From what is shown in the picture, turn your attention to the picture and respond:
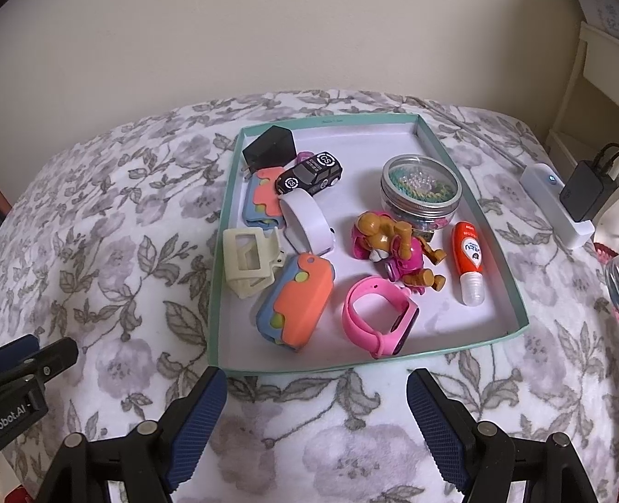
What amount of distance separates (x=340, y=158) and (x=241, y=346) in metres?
0.229

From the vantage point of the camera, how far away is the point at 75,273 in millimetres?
270

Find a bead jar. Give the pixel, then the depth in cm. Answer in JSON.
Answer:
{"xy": [419, 190], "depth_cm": 21.2}

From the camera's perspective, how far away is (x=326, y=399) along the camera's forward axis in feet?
0.564

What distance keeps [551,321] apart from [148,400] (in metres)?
0.355

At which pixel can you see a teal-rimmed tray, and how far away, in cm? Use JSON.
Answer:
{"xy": [487, 239], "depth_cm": 21.1}

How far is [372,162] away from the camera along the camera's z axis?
0.307 m

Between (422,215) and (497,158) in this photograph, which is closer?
(422,215)

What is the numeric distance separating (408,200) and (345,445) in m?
0.179

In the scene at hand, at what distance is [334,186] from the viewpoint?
287 millimetres

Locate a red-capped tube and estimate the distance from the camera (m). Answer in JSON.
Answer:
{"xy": [468, 261], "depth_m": 0.201}

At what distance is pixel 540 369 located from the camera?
159 millimetres

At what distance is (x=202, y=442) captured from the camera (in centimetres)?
7.5

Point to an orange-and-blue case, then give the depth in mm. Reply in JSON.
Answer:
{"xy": [296, 303], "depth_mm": 192}

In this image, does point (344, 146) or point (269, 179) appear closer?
point (269, 179)

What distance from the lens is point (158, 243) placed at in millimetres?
275

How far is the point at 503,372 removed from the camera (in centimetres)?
16.5

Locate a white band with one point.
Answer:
[309, 221]

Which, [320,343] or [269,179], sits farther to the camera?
[269,179]

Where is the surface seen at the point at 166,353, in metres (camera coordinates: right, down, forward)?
(-0.119, 0.080, 0.201)

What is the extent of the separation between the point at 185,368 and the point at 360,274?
0.160 meters

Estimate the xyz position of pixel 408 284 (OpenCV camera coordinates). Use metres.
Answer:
(0.073, 0.023, 0.198)

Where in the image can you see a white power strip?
(558, 203)
